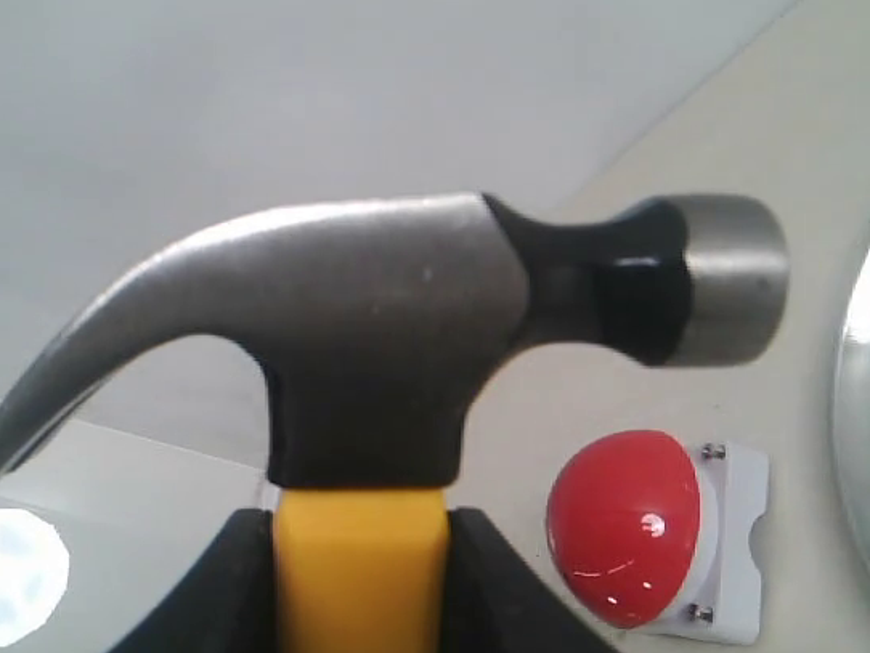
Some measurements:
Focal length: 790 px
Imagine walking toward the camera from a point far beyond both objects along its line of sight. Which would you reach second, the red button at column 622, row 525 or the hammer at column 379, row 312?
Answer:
the hammer
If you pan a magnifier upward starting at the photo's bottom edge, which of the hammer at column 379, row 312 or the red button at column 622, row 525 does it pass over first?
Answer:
the red button
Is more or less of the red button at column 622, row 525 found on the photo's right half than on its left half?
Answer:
more
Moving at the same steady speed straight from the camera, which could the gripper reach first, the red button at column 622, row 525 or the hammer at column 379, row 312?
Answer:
the hammer
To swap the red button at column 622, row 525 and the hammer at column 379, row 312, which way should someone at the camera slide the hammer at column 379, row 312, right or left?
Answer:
right
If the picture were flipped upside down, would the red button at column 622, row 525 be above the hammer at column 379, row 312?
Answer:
yes
